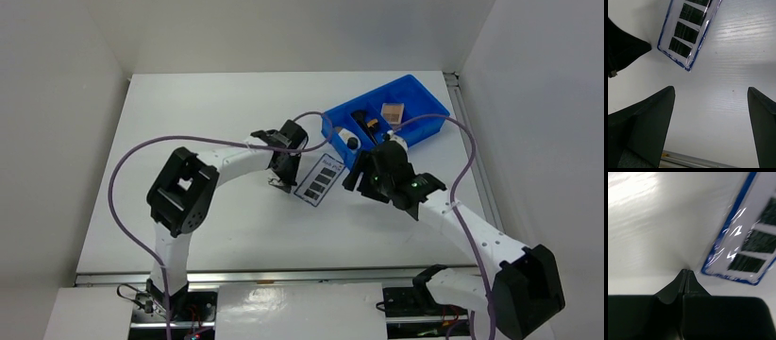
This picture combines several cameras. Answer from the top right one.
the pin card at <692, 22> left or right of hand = left
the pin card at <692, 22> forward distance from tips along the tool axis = 0.14 meters
